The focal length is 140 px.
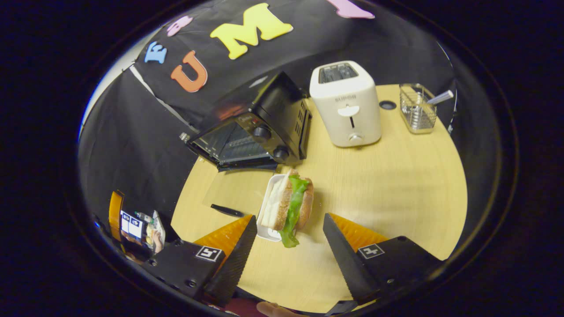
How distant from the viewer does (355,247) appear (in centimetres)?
7.1

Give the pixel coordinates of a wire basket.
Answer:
[416,112]

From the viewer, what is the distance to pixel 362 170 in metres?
0.270

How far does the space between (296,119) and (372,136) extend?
190mm

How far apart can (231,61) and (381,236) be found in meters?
0.835

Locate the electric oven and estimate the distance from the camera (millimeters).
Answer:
(260, 127), 246 millimeters

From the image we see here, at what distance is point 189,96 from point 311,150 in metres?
0.933

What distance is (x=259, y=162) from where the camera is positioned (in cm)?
39.2

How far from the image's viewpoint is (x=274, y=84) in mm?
275

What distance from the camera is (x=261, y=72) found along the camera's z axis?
53.6 centimetres

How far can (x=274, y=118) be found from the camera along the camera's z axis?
0.257 metres

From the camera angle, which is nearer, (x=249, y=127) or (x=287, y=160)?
(x=249, y=127)

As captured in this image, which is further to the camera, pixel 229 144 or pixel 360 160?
pixel 229 144

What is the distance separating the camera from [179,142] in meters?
0.871

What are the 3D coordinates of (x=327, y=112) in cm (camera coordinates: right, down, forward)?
(8.2, -10.5, 24.5)

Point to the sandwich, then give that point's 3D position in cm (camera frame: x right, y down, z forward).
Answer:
(291, 203), at (0.9, 6.2, 17.9)

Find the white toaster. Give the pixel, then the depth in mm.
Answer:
(346, 103), 220 mm

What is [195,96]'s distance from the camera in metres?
0.712

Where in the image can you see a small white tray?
[264, 220]

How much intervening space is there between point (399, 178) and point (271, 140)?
0.280 meters

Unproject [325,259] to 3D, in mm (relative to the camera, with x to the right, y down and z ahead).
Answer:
(73, 196, 186)

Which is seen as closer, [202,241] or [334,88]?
[202,241]
